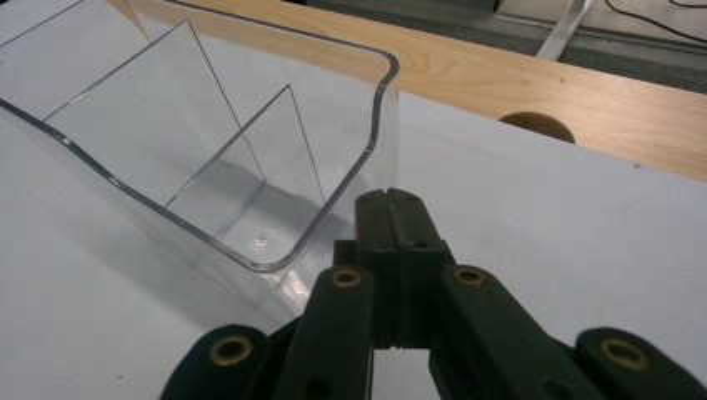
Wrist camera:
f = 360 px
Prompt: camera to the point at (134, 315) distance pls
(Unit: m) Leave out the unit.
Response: 0.167

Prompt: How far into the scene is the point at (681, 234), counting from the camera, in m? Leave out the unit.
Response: 0.161

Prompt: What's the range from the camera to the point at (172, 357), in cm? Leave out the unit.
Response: 15.4

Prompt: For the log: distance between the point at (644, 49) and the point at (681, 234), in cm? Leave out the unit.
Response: 142.6

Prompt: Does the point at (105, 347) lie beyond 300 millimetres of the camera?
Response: no

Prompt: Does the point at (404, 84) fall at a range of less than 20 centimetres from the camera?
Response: no

